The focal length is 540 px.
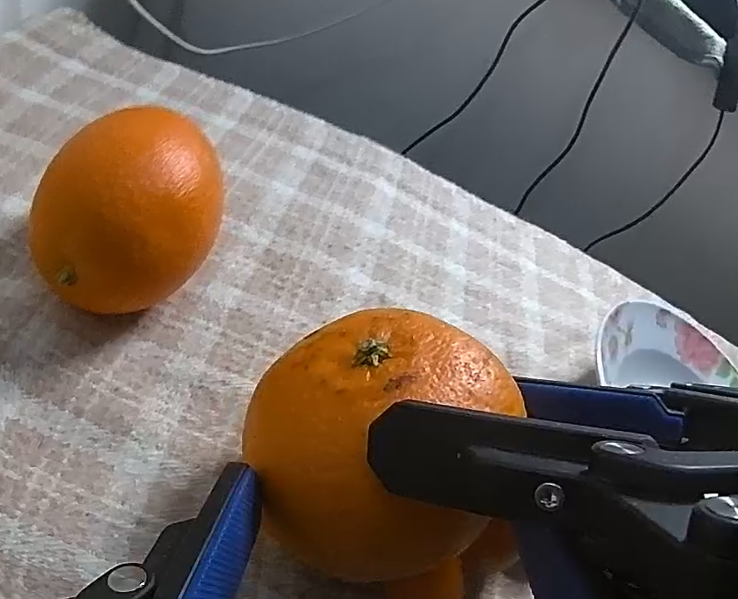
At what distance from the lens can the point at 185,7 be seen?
1.381ft

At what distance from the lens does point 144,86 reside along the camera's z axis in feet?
0.886

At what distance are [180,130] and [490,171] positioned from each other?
1.181 feet

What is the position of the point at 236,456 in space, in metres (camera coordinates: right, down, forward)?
(-0.041, 0.048, 0.160)

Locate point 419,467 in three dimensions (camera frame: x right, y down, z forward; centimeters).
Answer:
(0.9, 3.1, 9.7)

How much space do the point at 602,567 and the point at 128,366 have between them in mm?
148

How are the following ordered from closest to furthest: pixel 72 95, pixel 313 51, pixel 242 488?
pixel 242 488, pixel 72 95, pixel 313 51

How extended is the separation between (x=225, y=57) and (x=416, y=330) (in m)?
0.412

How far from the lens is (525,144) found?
0.456 metres

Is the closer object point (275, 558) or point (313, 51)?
point (275, 558)

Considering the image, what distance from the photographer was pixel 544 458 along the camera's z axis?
84 mm

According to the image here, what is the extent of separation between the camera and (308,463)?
0.112 m

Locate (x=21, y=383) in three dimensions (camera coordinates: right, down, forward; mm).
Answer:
(-107, 24, 140)

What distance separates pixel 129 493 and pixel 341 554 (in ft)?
0.219

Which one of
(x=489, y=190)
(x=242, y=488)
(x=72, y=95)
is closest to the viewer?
(x=242, y=488)

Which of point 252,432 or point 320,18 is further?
point 320,18

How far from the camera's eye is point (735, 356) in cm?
39.2

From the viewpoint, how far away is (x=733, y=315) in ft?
1.763

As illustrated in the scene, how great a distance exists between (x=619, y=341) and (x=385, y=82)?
0.300m

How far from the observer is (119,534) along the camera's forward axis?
0.126m

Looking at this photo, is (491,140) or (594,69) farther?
(491,140)

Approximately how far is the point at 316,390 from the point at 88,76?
0.804 ft

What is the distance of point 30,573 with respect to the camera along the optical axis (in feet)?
0.350
